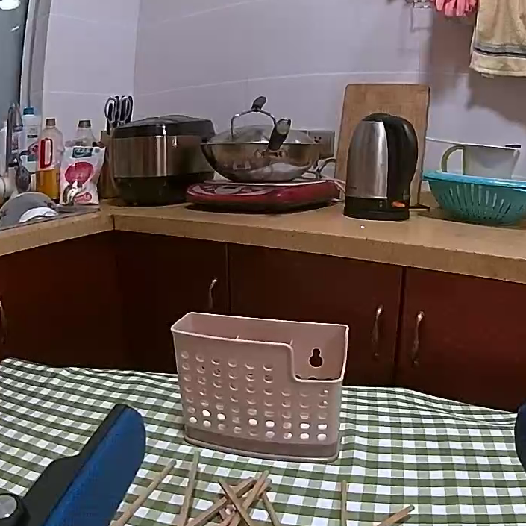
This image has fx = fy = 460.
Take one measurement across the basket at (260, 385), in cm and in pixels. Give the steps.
Physical size ≈ 15.6 cm
Edges: (250, 455), (261, 319)
Size in pixels = √((261 - 250)² + (455 - 319)²) = 136 px
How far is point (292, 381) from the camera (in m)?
0.46
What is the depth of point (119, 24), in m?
1.50
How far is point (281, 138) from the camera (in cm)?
89.1
